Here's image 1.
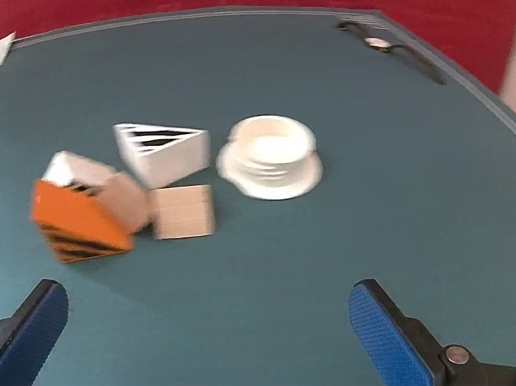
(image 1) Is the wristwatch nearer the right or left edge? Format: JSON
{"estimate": "right"}

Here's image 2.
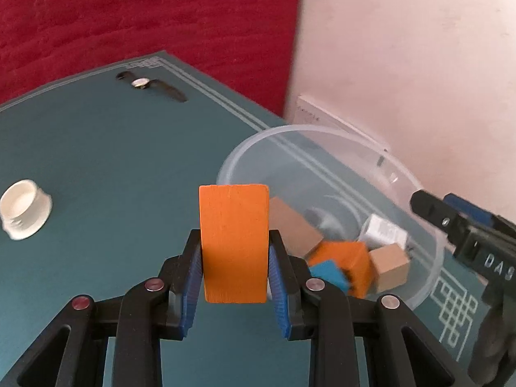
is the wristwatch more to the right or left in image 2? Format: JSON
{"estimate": "left"}

